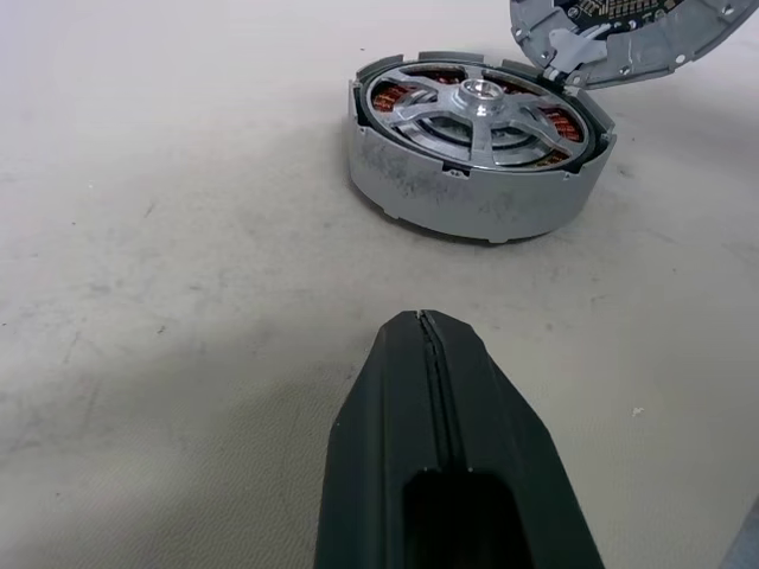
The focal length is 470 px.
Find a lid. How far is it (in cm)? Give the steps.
Position in the image: (591, 44)
Endpoints: (520, 44), (718, 44)
Size in pixels = 718 − 520 = 198 px
Physical size ≈ 6.5 cm
Distance = focal length × physical size / size in pixels = 470 × 6.5 / 198 = 15.4 cm
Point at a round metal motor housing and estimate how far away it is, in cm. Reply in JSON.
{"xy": [422, 189], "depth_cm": 14.3}
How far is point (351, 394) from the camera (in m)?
0.08
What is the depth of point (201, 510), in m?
0.09
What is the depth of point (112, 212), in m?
0.15
